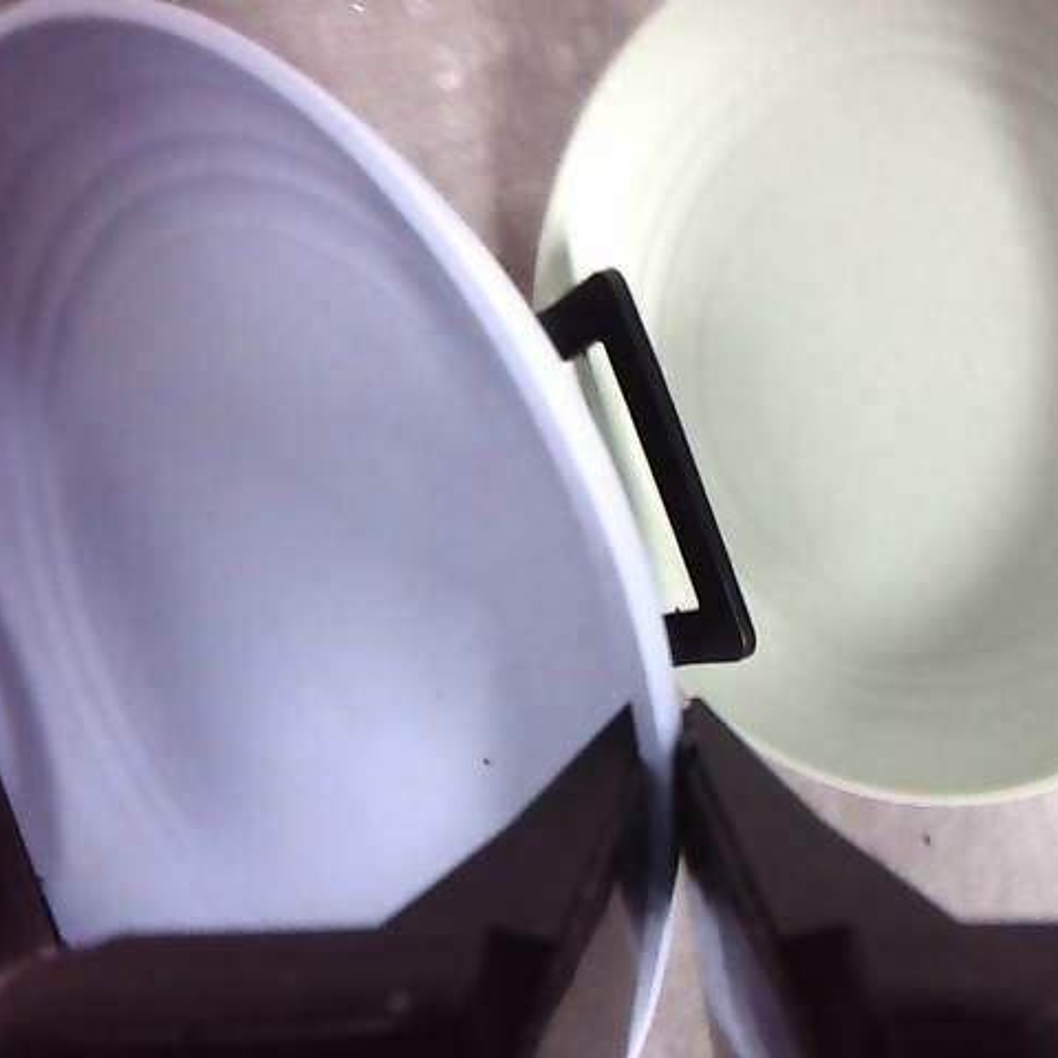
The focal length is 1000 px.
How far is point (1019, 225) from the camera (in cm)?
22.1
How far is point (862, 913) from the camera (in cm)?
7.9
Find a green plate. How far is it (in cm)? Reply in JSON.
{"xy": [957, 375], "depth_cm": 23.9}
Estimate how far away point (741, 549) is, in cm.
29.3
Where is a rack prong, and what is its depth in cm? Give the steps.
Position in the image: (660, 472)
Opposite edges: (576, 284), (726, 661)
Size in pixels = √((726 - 576)² + (661 - 284)²) = 406 px
Real size ≈ 10.7 cm
Depth = focal length · real size / size in pixels = 1000 · 10.7 / 406 = 26.4 cm
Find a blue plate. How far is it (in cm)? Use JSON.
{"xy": [276, 532], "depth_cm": 17.3}
